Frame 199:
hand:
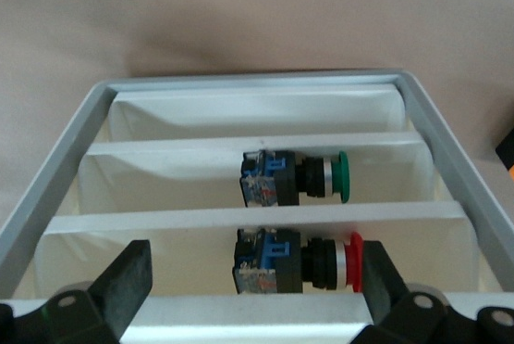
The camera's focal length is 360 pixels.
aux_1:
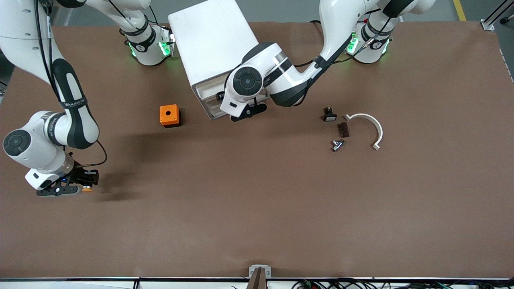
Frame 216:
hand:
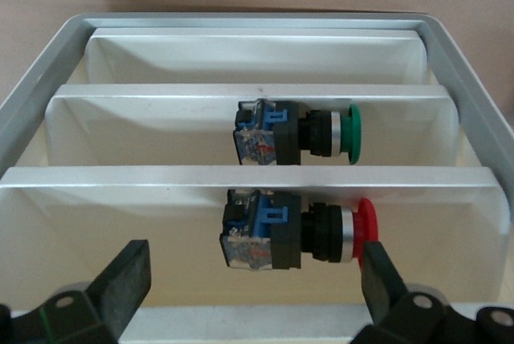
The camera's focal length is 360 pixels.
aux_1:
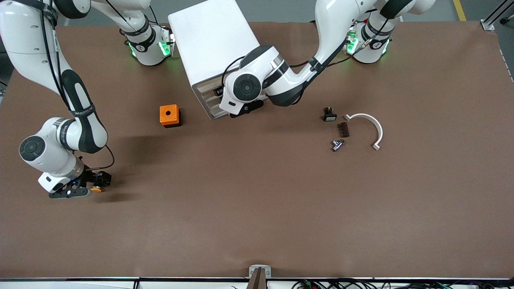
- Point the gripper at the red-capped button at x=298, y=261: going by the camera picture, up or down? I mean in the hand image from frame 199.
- down
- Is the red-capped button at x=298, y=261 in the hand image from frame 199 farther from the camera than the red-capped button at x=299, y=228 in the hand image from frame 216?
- yep
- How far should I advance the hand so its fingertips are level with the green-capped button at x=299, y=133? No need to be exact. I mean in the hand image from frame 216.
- 0.06 m
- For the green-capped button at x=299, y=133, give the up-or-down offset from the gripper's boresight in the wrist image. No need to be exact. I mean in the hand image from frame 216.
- up: 0.05 m
